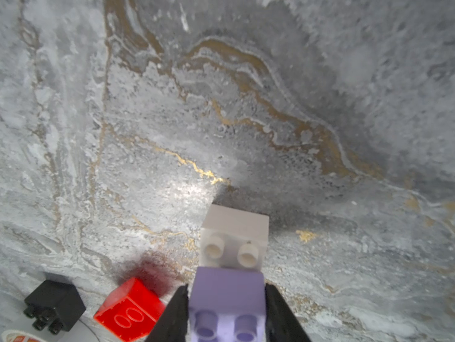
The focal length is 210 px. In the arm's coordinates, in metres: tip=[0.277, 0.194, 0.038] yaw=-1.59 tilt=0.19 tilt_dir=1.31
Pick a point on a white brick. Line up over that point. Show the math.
White brick: at (234, 233)
Going straight down, the gripper lands at: (230, 298)
Offset right in the image ≈ 0.000 m
Offset up in the image ≈ 0.026 m
Image right, in the arm's axes = (cos(yaw), sin(yaw)) = (cos(-1.59), sin(-1.59)) = (-0.019, -1.000)
Image up, in the arm's axes = (-sin(yaw), cos(yaw)) = (1.000, -0.019)
Move = offset right × image right + offset up × image up = 0.000 × (-0.019, -1.000) + 0.026 × (1.000, -0.019) = (0.026, 0.000) m
New position = tip + move = (0.277, 0.194) + (0.026, 0.000) = (0.303, 0.194) m
Distance to move = √(0.026² + 0.000²) = 0.026 m
Lined up already (within 0.02 m)? 0.026 ≥ 0.02, so no
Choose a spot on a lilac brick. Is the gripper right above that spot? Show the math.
Lilac brick: at (226, 313)
Going straight down, the gripper lands at: (230, 298)
Offset right in the image ≈ 0.001 m
Offset up in the image ≈ 0.009 m, ignoring height (the point only appears below the landing spot because of the viewpoint)
Image right, in the arm's axes = (cos(yaw), sin(yaw)) = (cos(-1.59), sin(-1.59)) = (-0.019, -1.000)
Image up, in the arm's axes = (-sin(yaw), cos(yaw)) = (1.000, -0.019)
Move = offset right × image right + offset up × image up = 0.001 × (-0.019, -1.000) + 0.009 × (1.000, -0.019) = (0.009, -0.001) m
New position = tip + move = (0.277, 0.194) + (0.009, -0.001) = (0.286, 0.193) m
Distance to move = √(0.009² + (-0.001)²) = 0.009 m
Lined up (within 0.02 m)? 0.009 < 0.02, so yes
